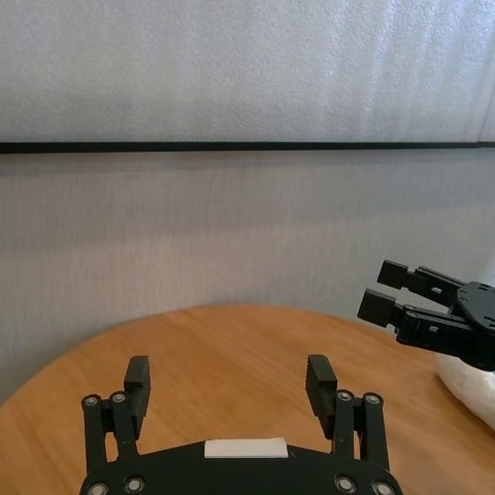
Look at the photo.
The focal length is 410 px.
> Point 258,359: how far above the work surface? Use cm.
It's 0.0cm up.
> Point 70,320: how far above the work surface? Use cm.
It's 1.7cm up.
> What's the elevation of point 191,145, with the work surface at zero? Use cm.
Its height is 24.5cm.
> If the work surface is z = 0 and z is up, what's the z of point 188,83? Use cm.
Its height is 31.5cm.
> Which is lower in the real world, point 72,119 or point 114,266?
Point 114,266 is lower.
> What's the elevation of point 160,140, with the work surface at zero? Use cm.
It's 25.0cm up.
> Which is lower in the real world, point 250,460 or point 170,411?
Point 170,411 is lower.
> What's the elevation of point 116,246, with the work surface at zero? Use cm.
Its height is 11.4cm.
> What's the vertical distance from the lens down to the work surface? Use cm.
The camera is at 31.5cm.
